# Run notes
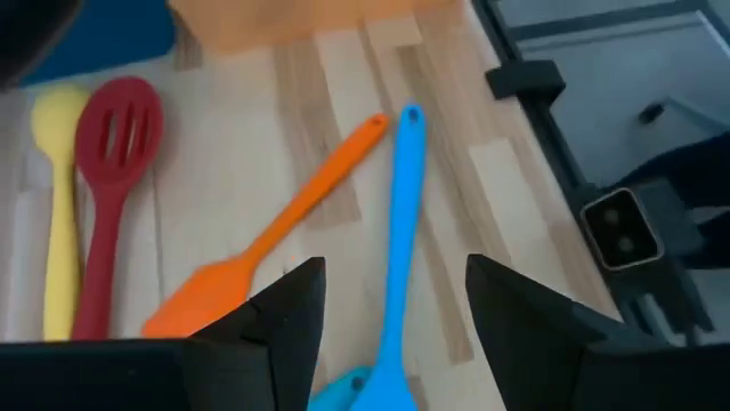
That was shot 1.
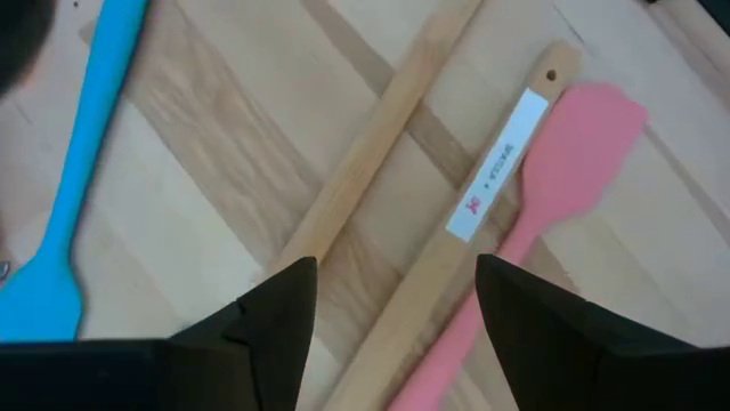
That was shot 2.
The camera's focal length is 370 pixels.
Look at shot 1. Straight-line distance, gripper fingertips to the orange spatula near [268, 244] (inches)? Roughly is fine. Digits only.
6
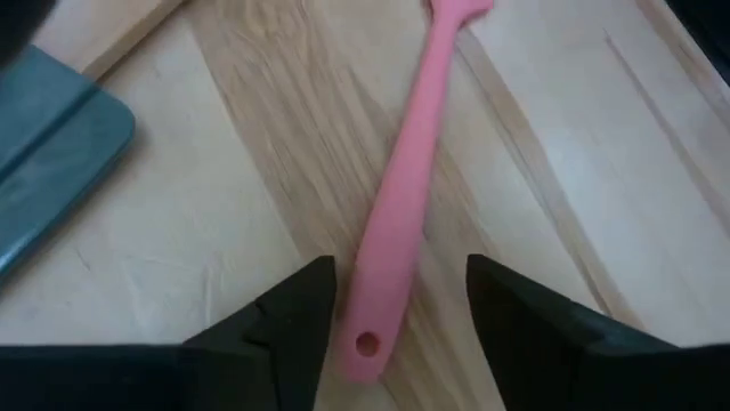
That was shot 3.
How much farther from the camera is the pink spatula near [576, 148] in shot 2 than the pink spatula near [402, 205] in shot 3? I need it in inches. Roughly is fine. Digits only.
3
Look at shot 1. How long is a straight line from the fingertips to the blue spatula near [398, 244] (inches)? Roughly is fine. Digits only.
5
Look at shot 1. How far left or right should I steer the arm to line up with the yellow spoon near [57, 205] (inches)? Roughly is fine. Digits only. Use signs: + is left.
8
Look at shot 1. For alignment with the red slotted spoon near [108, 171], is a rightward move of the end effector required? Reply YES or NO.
NO
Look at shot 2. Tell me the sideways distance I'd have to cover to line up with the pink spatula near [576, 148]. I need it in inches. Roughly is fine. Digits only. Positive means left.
-3
